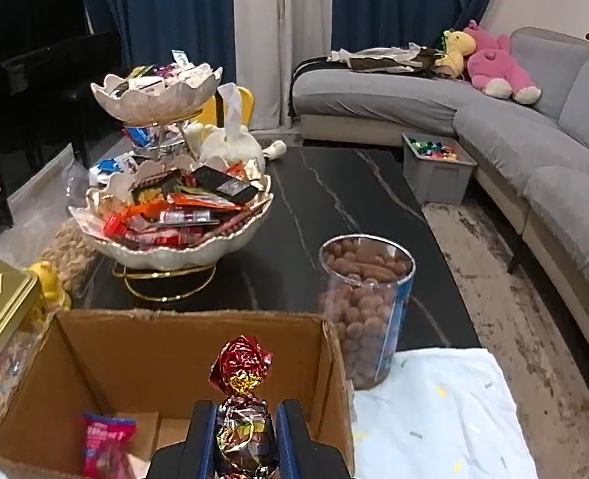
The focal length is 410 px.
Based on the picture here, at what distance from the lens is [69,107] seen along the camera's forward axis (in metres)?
1.717

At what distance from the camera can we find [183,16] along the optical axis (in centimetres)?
216.3

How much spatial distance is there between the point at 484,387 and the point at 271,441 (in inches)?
16.02

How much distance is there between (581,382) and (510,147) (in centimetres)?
78.8

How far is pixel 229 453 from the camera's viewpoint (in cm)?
9.7

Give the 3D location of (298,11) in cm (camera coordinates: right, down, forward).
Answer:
(6.4, -142.6, 228.2)

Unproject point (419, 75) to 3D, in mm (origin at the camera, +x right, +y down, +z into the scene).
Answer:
(678, -886, 2018)

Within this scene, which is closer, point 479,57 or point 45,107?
point 45,107

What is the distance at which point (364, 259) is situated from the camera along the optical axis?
0.437 m

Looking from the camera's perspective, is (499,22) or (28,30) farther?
(499,22)

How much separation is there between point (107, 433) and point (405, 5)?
2701 millimetres

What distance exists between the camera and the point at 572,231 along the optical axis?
887 millimetres

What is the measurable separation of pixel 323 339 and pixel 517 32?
2864 millimetres

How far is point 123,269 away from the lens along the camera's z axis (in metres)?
0.518

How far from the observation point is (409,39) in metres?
2.358

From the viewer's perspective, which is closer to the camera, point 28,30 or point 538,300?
point 538,300

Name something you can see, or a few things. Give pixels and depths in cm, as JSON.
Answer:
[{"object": "open cardboard box", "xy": [41, 376], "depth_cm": 26.4}, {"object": "pink packet", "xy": [105, 443], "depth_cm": 30.6}, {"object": "red-and-gold foil candy", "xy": [246, 429], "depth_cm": 10.2}]

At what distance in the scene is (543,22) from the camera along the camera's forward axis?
6.808ft
